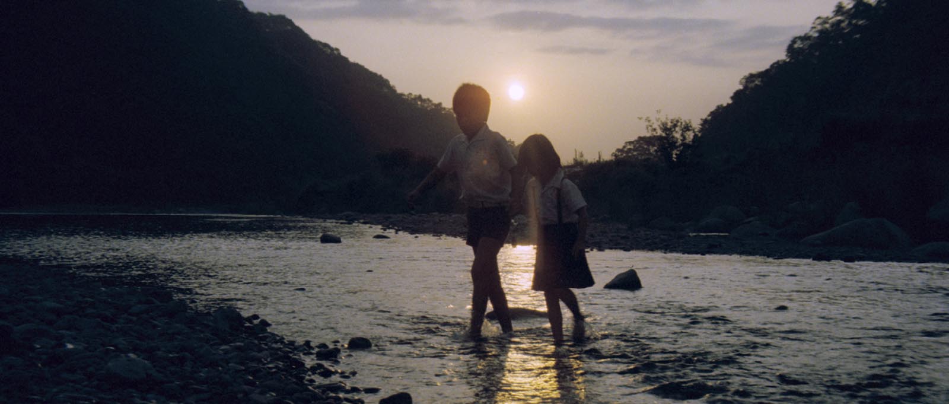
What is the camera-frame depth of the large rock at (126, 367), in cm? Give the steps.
Edge pixels: (111, 359), (151, 375)
Real span across the view ≈ 22.2 cm
Apparent span = √((151 - 111)² + (375 - 359)²) = 43 px
Focal length ≈ 770 px
Distance = focal length × real span / apparent span = 770 × 22.2 / 43 = 397.5 cm
